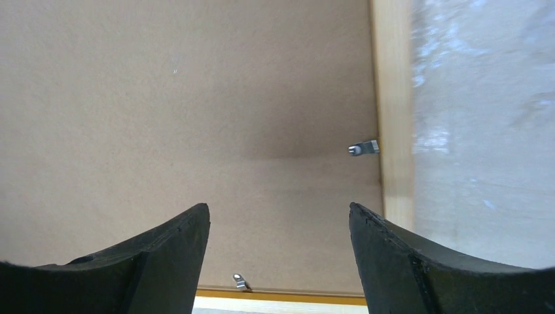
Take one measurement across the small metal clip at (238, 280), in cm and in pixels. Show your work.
Real size ≈ 2.0 cm
Edges: (233, 274), (247, 292)
Size in pixels = √((247 - 233)² + (292 - 274)²) = 23 px
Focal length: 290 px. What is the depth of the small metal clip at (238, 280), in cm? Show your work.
Depth = focal length · real size / size in pixels = 290 · 2.0 / 23 = 25.2 cm
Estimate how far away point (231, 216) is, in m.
0.21
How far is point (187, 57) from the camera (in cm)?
16.9
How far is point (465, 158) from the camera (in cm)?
16.0
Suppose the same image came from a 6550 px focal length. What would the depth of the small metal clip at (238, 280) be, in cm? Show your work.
Depth = focal length · real size / size in pixels = 6550 · 2.0 / 23 = 569.6 cm
